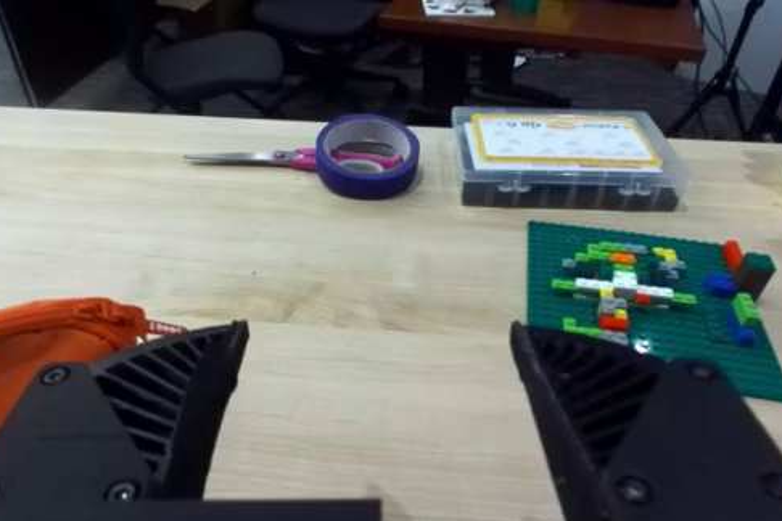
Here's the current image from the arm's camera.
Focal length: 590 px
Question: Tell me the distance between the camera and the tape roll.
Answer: Close to 51.4 centimetres.

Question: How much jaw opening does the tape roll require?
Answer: Close to 9.4 centimetres.

